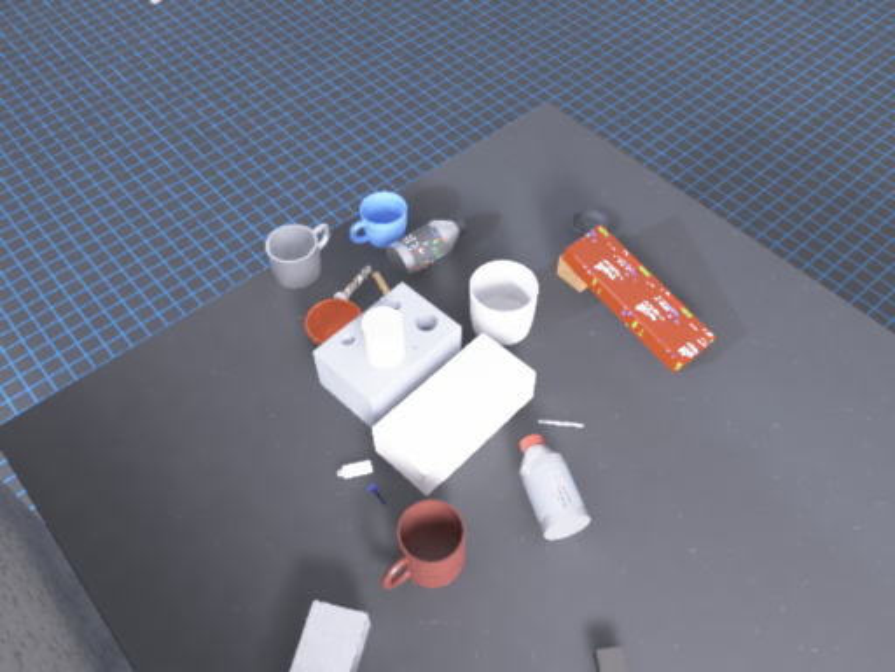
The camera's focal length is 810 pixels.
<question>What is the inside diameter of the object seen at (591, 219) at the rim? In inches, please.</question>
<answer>2.2in</answer>
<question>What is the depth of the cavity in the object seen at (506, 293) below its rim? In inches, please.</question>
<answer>3.0in</answer>
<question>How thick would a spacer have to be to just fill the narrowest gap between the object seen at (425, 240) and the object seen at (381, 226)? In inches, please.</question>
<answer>0.7in</answer>
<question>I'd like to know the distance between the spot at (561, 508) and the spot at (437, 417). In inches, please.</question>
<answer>7.7in</answer>
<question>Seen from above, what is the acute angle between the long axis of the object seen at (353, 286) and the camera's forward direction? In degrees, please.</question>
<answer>33°</answer>
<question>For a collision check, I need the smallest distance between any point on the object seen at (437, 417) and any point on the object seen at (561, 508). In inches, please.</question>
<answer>1.8in</answer>
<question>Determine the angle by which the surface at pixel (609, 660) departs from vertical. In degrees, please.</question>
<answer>88°</answer>
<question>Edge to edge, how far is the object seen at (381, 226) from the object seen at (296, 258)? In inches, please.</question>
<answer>1.2in</answer>
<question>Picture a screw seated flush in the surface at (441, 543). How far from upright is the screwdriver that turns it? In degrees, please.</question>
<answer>0°</answer>
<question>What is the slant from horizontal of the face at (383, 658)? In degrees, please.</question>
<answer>0°</answer>
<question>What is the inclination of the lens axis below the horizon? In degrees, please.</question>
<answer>54°</answer>
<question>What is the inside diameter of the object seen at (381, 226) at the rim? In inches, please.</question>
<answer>2.8in</answer>
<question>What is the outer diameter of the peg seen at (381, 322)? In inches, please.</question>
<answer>2.0in</answer>
